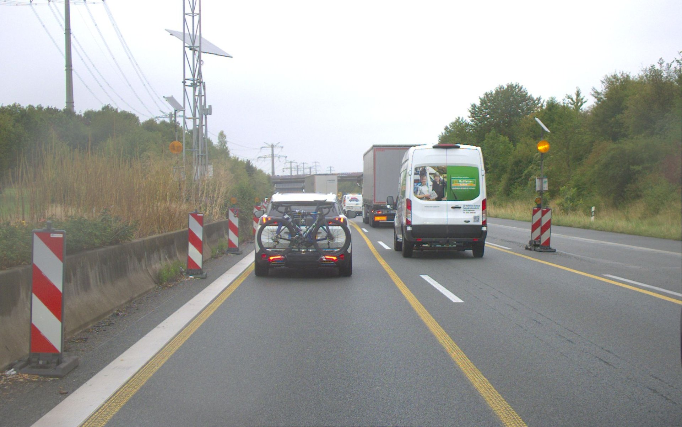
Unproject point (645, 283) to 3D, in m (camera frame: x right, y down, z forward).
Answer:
(5.36, 1.27, 21.21)

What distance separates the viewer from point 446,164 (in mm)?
28878

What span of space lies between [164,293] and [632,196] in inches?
2121

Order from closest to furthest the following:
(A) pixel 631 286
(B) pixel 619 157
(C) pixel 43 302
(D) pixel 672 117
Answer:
1. (C) pixel 43 302
2. (A) pixel 631 286
3. (B) pixel 619 157
4. (D) pixel 672 117

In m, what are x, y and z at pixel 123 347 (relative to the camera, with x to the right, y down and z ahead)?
(-2.16, 1.37, 12.17)

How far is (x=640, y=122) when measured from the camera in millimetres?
77351

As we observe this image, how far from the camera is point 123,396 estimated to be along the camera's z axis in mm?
9265

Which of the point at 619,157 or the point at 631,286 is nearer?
the point at 631,286

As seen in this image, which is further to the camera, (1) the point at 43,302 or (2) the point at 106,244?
(2) the point at 106,244

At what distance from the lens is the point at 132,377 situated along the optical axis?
33.3 feet

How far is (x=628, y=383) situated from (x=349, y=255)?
11756mm

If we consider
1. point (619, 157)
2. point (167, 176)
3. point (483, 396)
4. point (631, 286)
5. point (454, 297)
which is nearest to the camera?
point (483, 396)

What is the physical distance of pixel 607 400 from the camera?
9.04 m

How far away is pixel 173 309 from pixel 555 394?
771 centimetres

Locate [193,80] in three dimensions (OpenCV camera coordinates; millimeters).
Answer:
(-4502, -3974, 37779)

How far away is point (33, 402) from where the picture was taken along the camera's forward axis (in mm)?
8850

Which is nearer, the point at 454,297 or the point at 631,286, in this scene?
the point at 454,297

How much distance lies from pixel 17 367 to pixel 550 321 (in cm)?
692

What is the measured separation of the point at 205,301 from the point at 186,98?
16716 millimetres

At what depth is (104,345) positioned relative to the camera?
40.4 ft

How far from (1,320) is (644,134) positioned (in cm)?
7164

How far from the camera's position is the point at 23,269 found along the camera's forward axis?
11843 millimetres

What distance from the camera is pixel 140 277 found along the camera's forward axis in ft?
57.8
